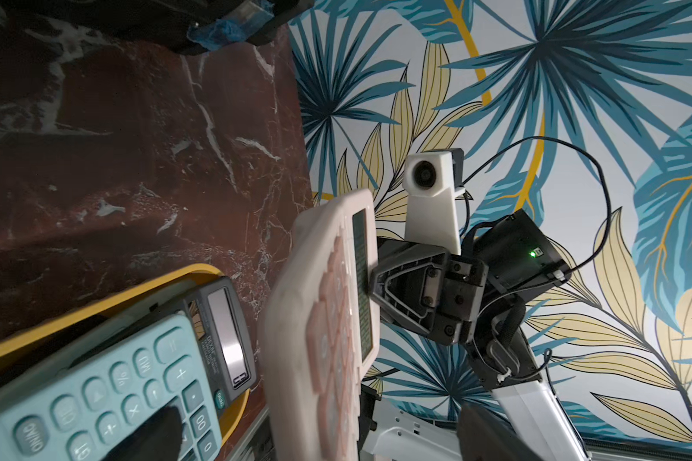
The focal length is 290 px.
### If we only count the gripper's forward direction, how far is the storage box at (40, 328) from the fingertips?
6.2 cm

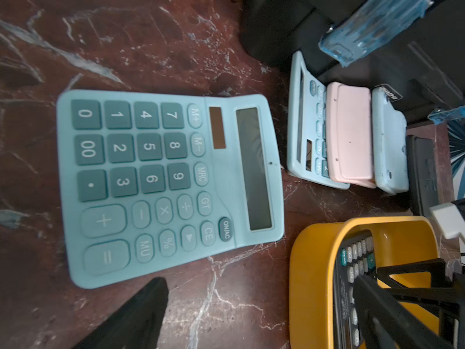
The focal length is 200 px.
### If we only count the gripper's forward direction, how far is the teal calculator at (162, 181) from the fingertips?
6.2 cm

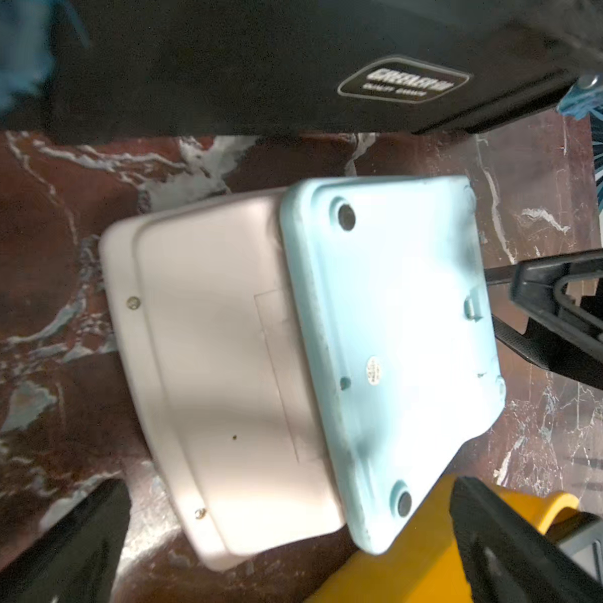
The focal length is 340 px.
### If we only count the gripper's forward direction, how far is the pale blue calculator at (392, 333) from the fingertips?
4.0 cm

